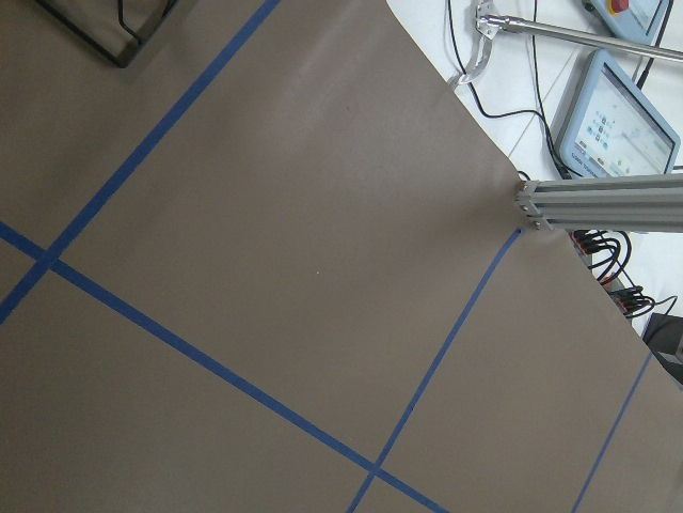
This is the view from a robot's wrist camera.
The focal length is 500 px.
camera depth of the point at (131,130): 413 mm
measured depth of the point at (142,156): 419 mm
depth of the point at (8,221): 377 mm
distance from the point at (30,231) to the point at (8,221): 16 mm
lens-to-point at (113,455) distance: 427 mm
farther-by the point at (519,359) vs the point at (132,468): 233 mm
Euclidean the point at (142,156)–the point at (113,455): 258 mm
depth of the point at (30,231): 384 mm
